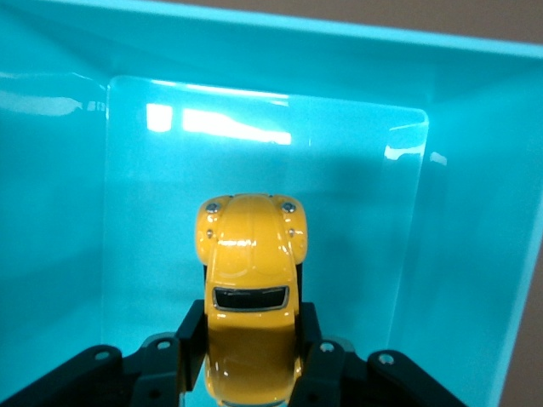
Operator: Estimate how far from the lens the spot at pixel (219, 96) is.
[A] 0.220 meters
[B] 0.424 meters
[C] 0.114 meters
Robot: A
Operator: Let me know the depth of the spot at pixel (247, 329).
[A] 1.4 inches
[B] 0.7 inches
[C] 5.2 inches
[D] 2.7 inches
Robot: C
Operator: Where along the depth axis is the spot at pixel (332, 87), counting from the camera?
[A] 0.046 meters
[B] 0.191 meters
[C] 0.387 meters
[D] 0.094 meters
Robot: B
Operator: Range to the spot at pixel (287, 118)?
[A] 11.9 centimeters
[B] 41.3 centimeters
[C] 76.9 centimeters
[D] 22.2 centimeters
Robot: D
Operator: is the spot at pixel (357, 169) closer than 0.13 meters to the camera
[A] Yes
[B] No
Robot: B
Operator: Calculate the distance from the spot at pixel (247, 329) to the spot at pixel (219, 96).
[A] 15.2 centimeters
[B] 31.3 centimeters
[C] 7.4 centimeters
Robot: A
